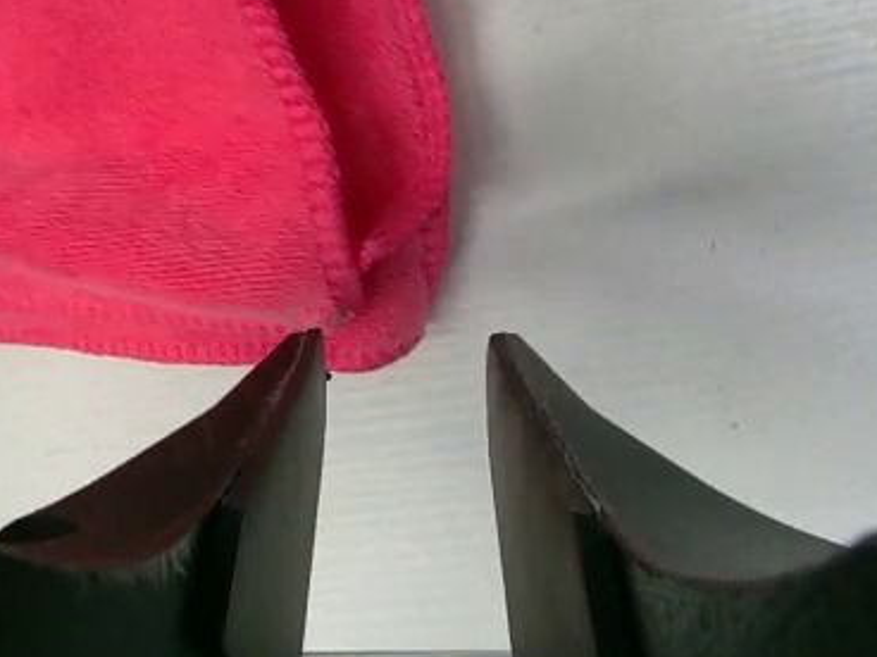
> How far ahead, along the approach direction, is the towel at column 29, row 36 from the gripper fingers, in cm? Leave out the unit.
5.8
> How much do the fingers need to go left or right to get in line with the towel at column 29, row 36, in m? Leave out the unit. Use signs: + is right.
-0.069
